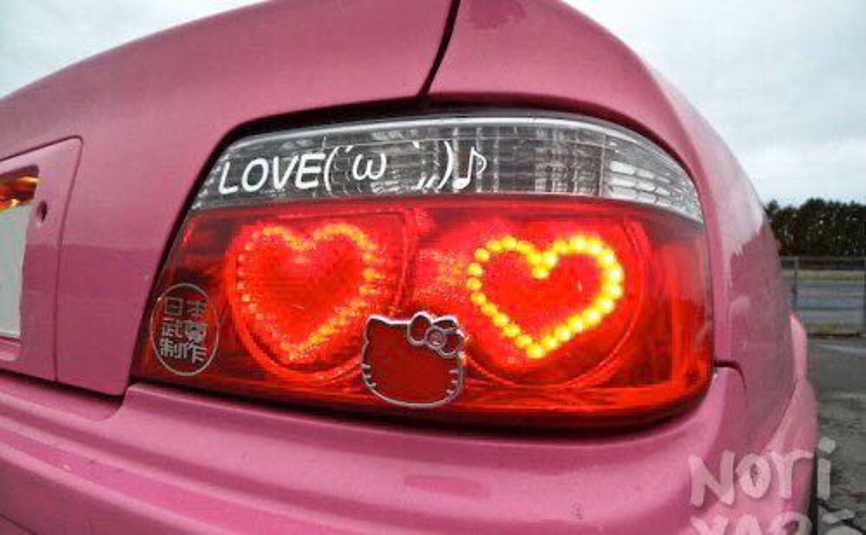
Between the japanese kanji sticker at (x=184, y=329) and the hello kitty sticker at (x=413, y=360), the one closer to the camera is the hello kitty sticker.
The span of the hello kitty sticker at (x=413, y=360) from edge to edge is 2.7 inches.
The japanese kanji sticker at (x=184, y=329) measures 2.8 inches across.
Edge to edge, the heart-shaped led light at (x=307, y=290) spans 4.7 inches.
